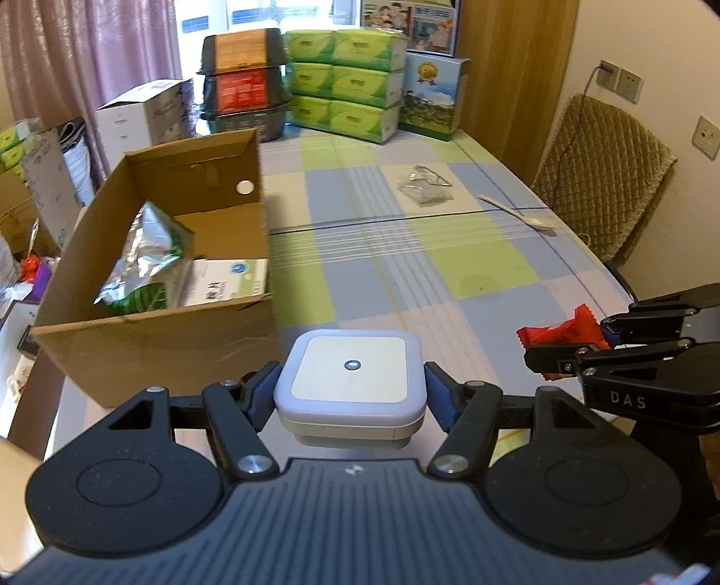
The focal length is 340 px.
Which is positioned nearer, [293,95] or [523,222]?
[523,222]

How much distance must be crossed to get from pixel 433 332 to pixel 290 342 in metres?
0.154

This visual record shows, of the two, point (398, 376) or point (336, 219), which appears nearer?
point (398, 376)

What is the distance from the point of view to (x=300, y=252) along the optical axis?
0.442 m

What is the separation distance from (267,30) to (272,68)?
87mm

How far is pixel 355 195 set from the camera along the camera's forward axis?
1.789ft

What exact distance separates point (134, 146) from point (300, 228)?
0.366 m

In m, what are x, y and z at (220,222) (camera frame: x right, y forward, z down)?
(-0.204, 0.480, -0.098)

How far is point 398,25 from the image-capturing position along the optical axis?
58.3cm

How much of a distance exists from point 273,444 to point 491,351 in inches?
9.61

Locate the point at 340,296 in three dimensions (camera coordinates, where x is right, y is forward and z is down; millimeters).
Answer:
(-16, 393, 12)

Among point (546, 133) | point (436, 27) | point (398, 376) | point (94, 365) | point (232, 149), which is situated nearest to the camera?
point (398, 376)

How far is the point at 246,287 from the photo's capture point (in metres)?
0.314

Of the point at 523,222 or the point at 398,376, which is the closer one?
the point at 398,376

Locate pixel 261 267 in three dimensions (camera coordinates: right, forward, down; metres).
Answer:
(-0.094, 0.334, -0.019)

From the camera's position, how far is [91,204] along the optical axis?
0.294 meters

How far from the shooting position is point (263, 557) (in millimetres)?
37

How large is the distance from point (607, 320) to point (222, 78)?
0.720 m

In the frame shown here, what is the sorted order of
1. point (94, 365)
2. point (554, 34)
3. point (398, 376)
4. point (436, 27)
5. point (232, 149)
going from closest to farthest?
point (398, 376) < point (94, 365) < point (232, 149) < point (436, 27) < point (554, 34)

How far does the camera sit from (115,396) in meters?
0.247

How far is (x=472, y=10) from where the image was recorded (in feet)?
2.038

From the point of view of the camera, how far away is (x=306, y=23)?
134.4cm

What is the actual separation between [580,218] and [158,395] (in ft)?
3.670
